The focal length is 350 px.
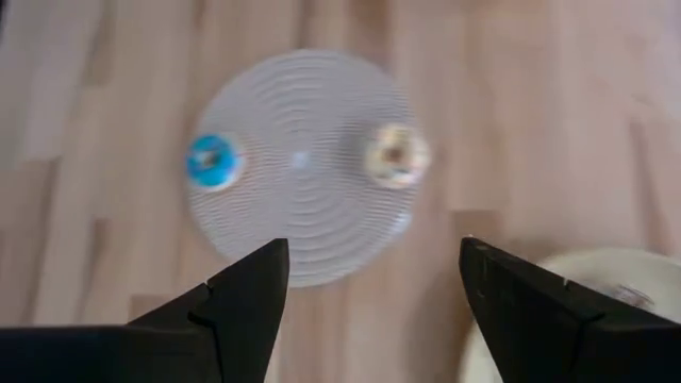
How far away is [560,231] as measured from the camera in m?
0.242

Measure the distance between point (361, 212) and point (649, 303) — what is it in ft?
0.627

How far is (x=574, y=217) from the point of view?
9.52 inches

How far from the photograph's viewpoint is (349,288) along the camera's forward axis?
0.257 m

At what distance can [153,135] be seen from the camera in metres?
0.307

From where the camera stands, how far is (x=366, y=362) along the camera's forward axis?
0.247 m

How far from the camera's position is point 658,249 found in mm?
230

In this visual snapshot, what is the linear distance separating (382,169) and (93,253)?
0.259m

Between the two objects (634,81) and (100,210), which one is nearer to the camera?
(634,81)

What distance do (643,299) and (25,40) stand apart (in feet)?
1.900

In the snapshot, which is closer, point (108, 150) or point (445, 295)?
point (445, 295)

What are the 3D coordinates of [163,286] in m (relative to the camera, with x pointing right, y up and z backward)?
(-0.150, -0.076, -0.280)

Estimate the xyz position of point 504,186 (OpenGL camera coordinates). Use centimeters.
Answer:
(11.6, 0.5, -25.3)

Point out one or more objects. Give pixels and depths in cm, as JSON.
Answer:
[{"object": "cream mini donut", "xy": [397, 154], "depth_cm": 24.8}, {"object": "blue-iced donut", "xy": [214, 160], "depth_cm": 26.9}]

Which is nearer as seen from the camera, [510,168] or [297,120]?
[510,168]

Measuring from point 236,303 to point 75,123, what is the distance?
1.179ft

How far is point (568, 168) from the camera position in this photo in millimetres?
248

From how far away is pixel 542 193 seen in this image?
248mm
